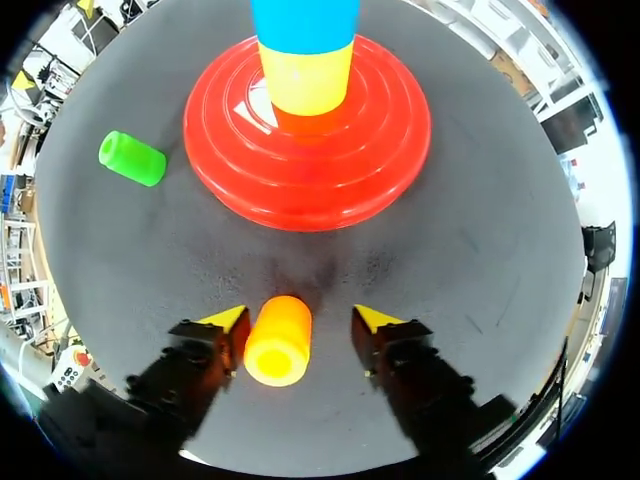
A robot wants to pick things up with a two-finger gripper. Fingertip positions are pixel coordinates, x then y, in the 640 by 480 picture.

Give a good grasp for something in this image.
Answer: [[239, 315], [329, 343]]

